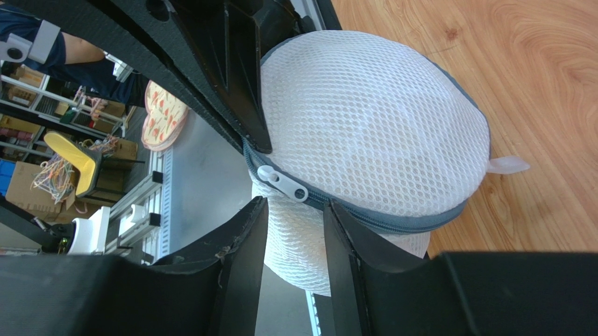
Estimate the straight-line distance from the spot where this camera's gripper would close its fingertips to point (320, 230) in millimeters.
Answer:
26

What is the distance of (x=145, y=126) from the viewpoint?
83.9 cm

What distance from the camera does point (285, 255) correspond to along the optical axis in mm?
181

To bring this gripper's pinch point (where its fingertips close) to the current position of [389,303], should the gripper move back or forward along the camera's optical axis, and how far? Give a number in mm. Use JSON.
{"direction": "back", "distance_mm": 99}

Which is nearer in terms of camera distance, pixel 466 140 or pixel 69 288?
pixel 69 288

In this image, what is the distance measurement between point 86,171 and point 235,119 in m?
3.34

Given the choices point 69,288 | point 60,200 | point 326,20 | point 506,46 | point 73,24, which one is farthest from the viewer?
point 60,200

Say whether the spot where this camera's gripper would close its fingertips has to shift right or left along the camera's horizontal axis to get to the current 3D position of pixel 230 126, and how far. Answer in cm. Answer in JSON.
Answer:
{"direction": "left", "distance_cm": 3.2}

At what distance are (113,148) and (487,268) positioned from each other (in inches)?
147.43

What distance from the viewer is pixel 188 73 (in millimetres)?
136

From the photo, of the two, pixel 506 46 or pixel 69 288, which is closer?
pixel 69 288

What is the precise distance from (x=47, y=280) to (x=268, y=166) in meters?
0.12

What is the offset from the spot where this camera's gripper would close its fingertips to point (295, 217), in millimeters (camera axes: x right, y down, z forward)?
(1, 10, 10)

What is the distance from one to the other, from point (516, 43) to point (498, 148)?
0.360ft

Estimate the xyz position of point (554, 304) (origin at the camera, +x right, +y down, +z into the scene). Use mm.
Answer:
(27, 14, 31)

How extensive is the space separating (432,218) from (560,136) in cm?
18.9

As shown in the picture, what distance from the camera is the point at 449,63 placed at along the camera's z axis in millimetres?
334

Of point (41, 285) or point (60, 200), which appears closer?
point (41, 285)

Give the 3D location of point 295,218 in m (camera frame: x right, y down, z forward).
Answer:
(0.000, 0.027, 0.160)

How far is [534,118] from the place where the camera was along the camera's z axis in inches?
10.46

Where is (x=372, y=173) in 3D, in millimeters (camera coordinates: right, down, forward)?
(39, 3, 152)

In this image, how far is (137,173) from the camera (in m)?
3.21

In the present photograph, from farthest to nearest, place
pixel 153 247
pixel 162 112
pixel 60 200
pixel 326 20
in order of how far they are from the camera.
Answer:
pixel 60 200, pixel 162 112, pixel 153 247, pixel 326 20

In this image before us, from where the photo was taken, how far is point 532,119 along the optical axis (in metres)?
0.27

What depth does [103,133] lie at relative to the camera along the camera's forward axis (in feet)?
12.67

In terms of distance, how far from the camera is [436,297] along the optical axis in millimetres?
34

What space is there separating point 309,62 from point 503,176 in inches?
8.36
